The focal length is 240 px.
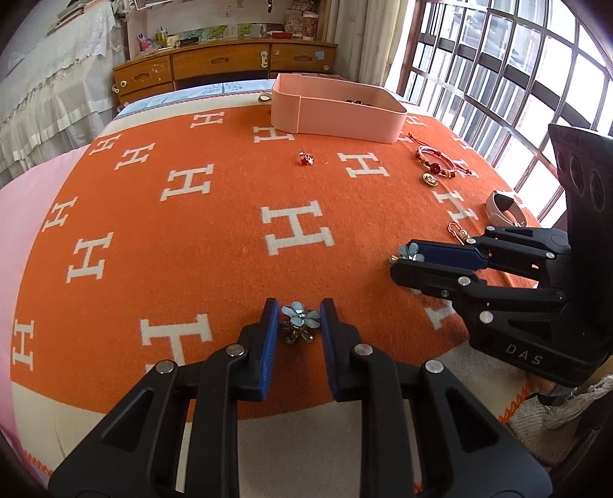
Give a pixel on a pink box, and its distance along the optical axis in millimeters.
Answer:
[337, 121], 249 millimeters

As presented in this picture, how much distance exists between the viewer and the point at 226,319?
0.402ft

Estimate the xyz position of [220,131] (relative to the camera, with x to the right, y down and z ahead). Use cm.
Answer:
(-9.9, -13.5, 25.7)

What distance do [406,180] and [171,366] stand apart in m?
0.245

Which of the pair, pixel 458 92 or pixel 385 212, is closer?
pixel 385 212

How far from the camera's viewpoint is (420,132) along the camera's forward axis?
12.65 inches

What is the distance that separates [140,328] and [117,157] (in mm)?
237

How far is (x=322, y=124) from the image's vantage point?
0.253 metres

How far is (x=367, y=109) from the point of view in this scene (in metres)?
0.234

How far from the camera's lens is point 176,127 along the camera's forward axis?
26.5 cm

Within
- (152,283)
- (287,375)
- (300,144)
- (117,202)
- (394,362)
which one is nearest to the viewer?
(394,362)

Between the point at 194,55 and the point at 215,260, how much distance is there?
121.1 cm

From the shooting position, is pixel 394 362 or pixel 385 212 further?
pixel 385 212

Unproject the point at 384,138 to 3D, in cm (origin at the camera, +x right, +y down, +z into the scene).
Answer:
(10.5, -12.8, 26.3)

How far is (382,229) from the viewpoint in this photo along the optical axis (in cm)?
17.5

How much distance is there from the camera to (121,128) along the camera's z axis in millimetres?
275

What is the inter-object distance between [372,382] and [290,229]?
122 mm

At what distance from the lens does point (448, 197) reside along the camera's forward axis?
0.214 m

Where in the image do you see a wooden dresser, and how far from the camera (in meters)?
(222,65), 0.882 meters
